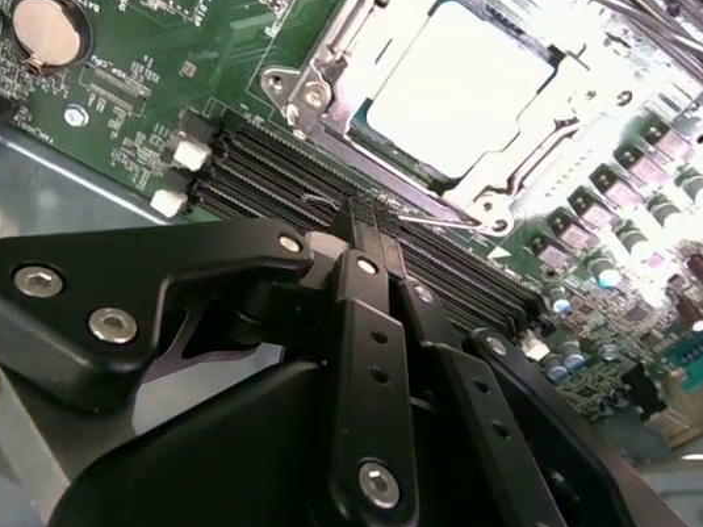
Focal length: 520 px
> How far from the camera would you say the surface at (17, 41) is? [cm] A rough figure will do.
15 centimetres, roughly.
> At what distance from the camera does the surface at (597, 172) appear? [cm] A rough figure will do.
The camera is 18 centimetres from the surface at (597, 172).
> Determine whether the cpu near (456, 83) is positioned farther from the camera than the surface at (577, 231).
no
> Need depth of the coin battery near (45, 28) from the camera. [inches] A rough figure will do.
6 inches.
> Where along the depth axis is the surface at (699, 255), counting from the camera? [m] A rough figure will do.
Its depth is about 0.20 metres.
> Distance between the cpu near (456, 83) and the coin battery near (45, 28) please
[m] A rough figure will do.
The distance is about 0.12 metres.
